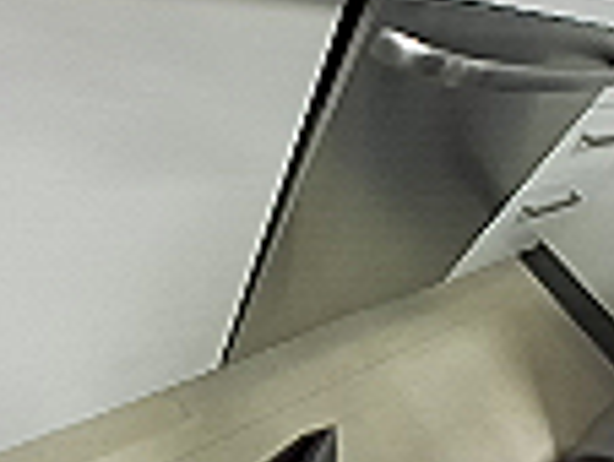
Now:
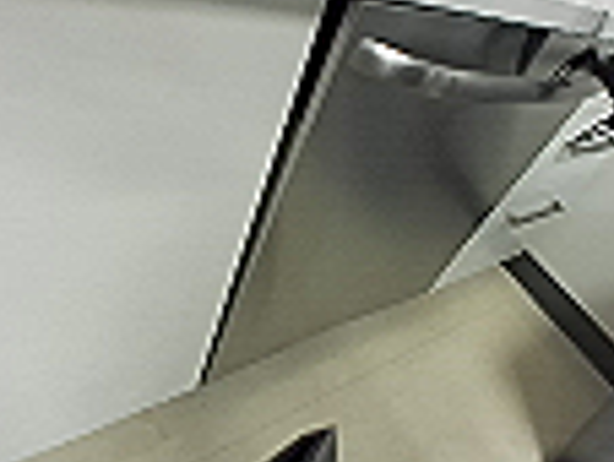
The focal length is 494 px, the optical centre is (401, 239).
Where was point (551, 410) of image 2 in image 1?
[565, 401]
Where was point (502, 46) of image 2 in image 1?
[518, 34]
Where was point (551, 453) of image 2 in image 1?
[563, 442]
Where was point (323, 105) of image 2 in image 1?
[345, 93]
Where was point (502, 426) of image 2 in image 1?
[516, 415]
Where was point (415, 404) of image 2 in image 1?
[430, 391]
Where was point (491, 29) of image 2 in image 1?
[507, 18]
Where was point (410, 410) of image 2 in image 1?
[424, 396]
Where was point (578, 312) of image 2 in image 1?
[595, 306]
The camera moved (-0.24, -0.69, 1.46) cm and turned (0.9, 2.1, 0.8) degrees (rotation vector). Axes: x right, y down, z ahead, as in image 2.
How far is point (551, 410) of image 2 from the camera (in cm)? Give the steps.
Same point in image 1: (565, 401)
Lens distortion: small
Without the rotation = (565, 401) rotated by (-0.9, -2.1, -0.8) degrees = (548, 406)
Disparity in y = 406 - 410 = -4 px, too small to triangulate
Depth by eye ≈ 135.3 cm
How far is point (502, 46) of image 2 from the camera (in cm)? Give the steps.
Same point in image 1: (518, 34)
Lens distortion: small
Without the rotation = (518, 34) rotated by (-0.9, -2.1, -0.8) degrees = (496, 43)
Disparity in x = 496 - 502 = -6 px, too small to triangulate
Depth by eye ≈ 59.8 cm
